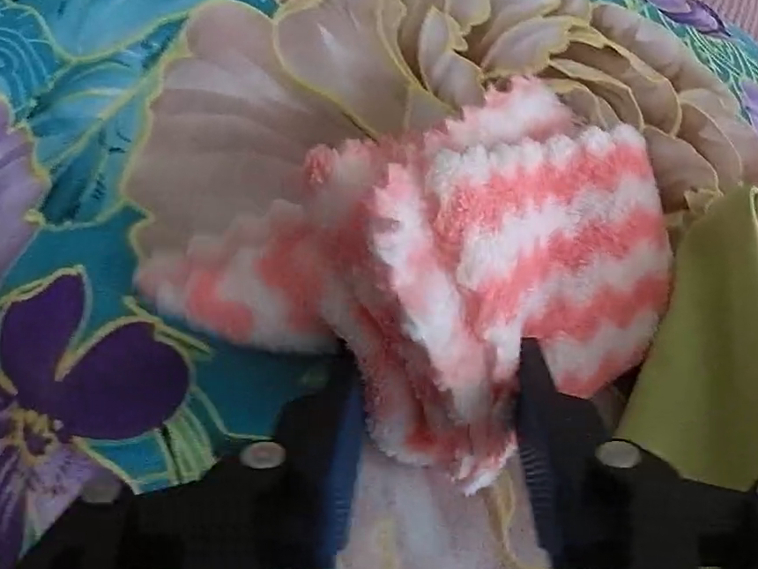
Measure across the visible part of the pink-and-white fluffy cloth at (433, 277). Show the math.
Actual span ≈ 6.1 cm
Edge pixels: (345, 144), (513, 397)
Span in pixels = sqrt((513 - 345)^2 + (397 - 144)^2) = 304 px
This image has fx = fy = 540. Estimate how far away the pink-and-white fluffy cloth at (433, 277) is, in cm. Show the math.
Distance = focal length * actual span / span in pixels = 540 * 6.1 / 304 = 10.8 cm
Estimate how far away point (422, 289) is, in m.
0.098
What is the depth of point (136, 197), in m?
0.131
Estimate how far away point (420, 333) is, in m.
0.097
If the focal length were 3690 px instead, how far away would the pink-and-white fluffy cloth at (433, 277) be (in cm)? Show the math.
Distance = focal length * actual span / span in pixels = 3690 * 6.1 / 304 = 74.0 cm
